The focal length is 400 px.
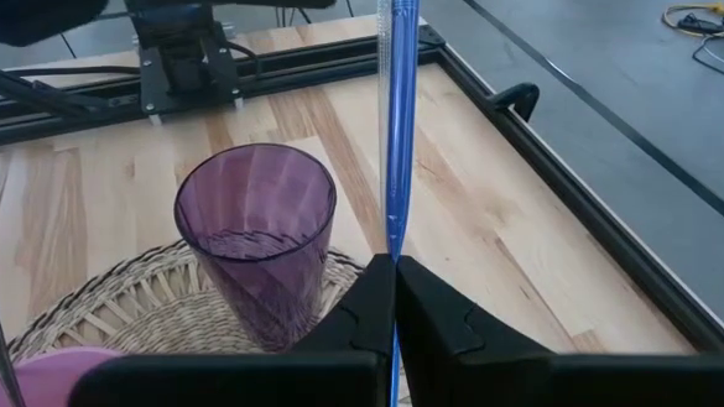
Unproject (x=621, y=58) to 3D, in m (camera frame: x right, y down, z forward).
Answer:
(1.504, -0.839, 2.321)

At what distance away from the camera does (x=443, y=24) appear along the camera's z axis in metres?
2.52

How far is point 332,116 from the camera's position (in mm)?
523

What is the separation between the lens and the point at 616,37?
2477 millimetres

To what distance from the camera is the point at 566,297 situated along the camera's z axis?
0.36 metres

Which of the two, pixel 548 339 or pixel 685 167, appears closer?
pixel 548 339

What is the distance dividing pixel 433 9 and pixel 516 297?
8.842ft

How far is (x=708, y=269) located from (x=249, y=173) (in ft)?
5.79

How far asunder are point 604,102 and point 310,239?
2.30 meters

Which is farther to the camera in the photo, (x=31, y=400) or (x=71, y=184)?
(x=71, y=184)

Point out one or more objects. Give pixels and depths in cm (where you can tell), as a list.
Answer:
- straw [399,115]
- cup [258,230]: 28.5 cm

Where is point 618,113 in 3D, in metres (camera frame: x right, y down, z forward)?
(1.273, -0.449, 1.995)

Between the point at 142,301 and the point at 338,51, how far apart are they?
0.43 m

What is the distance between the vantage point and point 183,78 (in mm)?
503

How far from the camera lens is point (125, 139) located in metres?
0.48

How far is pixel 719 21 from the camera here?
2.58 m

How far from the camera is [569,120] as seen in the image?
1938 mm

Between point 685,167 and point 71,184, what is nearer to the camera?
point 71,184
